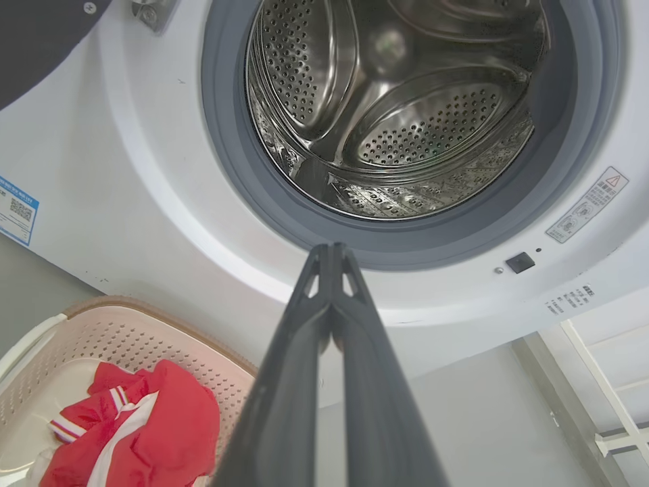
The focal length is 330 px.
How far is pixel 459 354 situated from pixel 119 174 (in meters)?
0.463

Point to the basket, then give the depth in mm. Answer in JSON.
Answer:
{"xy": [8, 366], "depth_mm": 282}

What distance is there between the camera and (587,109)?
246mm

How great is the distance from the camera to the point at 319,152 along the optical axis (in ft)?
2.387

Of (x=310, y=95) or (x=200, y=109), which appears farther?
(x=310, y=95)

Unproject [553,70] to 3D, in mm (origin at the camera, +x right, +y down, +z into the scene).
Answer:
(196, -149, 268)

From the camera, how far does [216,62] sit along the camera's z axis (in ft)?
0.906

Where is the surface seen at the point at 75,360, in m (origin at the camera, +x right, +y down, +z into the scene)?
(-0.329, 0.155, 0.443)

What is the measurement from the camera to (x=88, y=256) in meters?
0.444

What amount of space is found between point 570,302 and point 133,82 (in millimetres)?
496

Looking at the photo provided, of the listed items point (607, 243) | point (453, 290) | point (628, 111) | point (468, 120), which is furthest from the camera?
point (468, 120)

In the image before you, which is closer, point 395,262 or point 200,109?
point 200,109

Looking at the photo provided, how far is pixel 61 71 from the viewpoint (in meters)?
0.282

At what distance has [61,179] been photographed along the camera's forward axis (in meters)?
0.363

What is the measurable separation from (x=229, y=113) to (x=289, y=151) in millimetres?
392

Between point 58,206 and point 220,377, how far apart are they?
29.3cm

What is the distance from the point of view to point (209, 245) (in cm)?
40.0

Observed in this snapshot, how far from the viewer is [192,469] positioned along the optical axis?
0.374 metres
